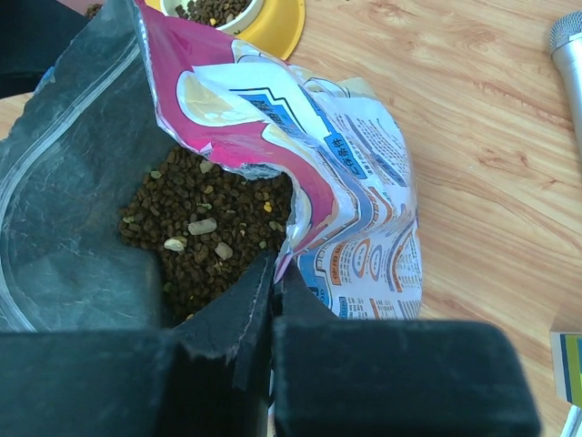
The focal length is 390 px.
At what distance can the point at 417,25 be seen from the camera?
0.476 metres

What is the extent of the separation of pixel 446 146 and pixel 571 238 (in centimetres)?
16.4

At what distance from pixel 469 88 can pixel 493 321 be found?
266 mm

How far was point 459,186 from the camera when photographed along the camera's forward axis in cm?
43.9

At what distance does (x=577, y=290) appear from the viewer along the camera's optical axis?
406 millimetres

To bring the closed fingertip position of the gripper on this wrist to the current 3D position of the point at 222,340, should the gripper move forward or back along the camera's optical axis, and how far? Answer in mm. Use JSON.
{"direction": "back", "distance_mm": 76}

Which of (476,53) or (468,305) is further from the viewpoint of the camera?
(476,53)

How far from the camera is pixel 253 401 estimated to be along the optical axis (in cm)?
7.8

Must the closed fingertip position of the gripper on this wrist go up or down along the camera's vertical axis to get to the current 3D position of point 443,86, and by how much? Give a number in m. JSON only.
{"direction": "up", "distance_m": 0.173}

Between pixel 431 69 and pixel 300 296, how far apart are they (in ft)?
1.463

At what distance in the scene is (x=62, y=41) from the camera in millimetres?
199

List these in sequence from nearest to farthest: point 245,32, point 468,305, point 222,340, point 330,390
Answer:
point 330,390, point 222,340, point 468,305, point 245,32

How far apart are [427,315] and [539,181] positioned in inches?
7.63

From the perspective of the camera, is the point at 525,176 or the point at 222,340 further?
the point at 525,176

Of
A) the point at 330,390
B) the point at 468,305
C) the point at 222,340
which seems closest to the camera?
the point at 330,390

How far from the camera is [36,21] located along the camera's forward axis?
0.648 ft

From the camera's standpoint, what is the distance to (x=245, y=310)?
0.092 meters

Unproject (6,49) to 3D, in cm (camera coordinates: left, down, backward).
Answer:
(13.5, -8.0, -18.3)

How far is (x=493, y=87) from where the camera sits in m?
0.452

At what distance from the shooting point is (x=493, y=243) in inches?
16.71

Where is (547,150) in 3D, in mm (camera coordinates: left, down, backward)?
(-288, -76, -433)

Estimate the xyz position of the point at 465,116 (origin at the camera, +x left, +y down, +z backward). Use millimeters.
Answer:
(-203, -119, -450)

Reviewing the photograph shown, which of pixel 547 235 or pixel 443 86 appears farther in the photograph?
pixel 443 86

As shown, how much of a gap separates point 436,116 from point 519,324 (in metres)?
0.247

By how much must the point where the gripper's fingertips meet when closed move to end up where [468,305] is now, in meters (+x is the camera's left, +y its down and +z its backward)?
(-0.197, 0.076, -0.269)

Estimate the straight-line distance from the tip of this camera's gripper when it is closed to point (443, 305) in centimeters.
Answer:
33.0

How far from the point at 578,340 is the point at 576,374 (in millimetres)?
31
